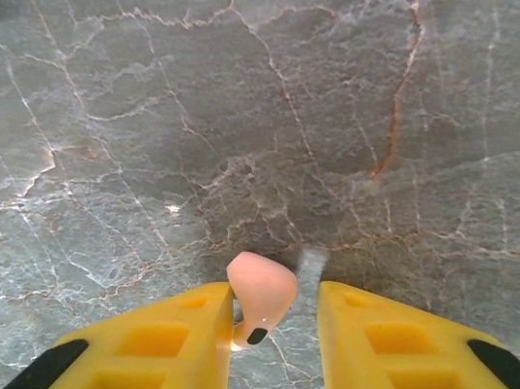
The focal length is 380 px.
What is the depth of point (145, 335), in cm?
7.0
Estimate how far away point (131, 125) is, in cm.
8.5
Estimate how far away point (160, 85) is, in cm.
7.9
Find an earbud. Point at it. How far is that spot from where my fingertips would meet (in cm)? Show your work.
Where the fingertips would meet: at (276, 298), depth ~ 9.3 cm
Earbud: at (263, 284), depth ~ 8.6 cm
Forward = object depth - fingertip depth = 8.6 - 9.3 = -0.7 cm
Right of the fingertips ~ -0.3 cm
Down from the fingertips ~ -0.6 cm
Straight-line distance = sqrt(forward**2 + right**2 + down**2) = sqrt((-0.7)**2 + (-0.3)**2 + (-0.6)**2) = 1.0 cm
